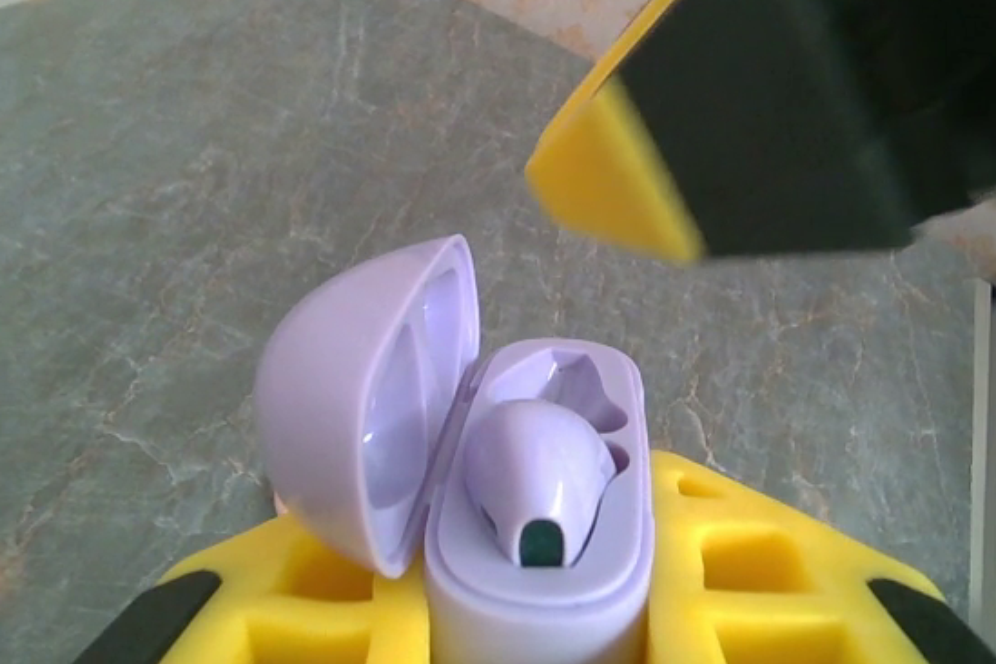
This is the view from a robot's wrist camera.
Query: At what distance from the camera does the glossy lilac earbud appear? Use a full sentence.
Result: The camera is separated from the glossy lilac earbud by 6 cm.
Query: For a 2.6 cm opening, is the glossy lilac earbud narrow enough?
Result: yes
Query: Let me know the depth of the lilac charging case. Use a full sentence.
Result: The distance between the lens and the lilac charging case is 7 cm.
